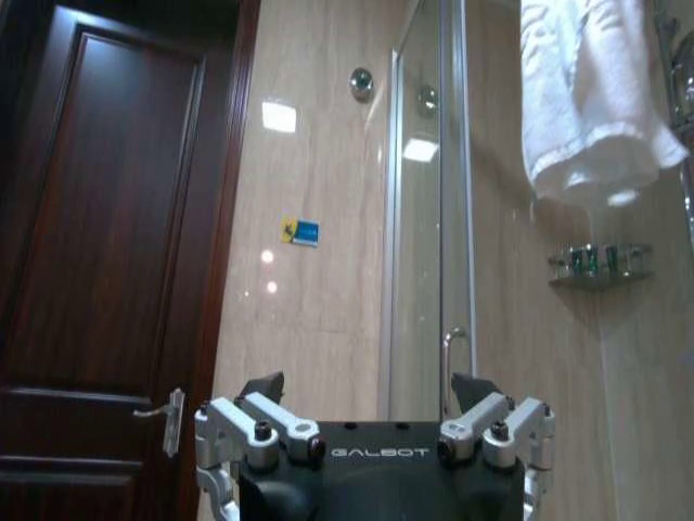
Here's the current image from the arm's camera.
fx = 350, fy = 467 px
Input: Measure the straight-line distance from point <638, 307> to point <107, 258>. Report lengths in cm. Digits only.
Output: 175.1
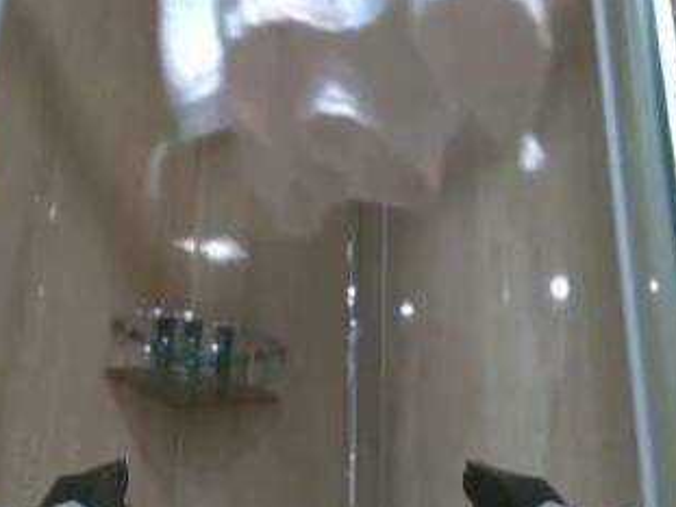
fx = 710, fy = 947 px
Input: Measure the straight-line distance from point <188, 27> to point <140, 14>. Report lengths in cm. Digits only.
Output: 93.2
